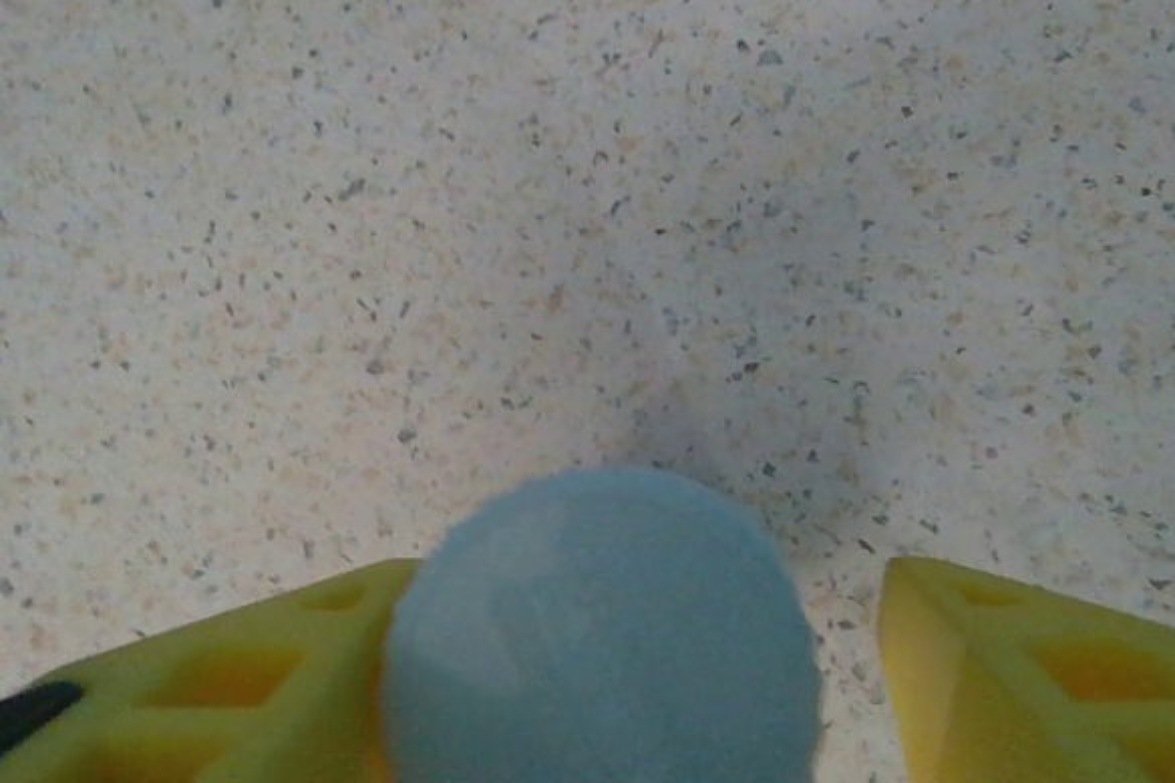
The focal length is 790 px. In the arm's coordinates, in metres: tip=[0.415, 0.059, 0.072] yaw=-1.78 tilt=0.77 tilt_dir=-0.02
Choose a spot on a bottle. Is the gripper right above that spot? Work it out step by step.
Bottle: at (598, 651)
Going straight down, the gripper lands at: (658, 600)
Error right in the picture ≈ -0.001 m
Error up in the picture ≈ -0.003 m
Picture right, in the arm's axes = (cos(yaw), sin(yaw)) = (cos(-1.78), sin(-1.78)) = (-0.208, -0.978)
Picture up, in the arm's axes = (-sin(yaw), cos(yaw)) = (0.978, -0.208)
Move = error right × picture right + error up × picture up = -0.001 × (-0.208, -0.978) + (-0.003) × (0.978, -0.208) = (-0.003, 0.002) m
Target = tip + move = (0.415, 0.059) + (-0.003, 0.002) = (0.412, 0.061) m
Distance to move = √((-0.003)² + 0.002²) = 0.004 m
Lined up (within 0.02 m)? 0.004 < 0.02, so yes
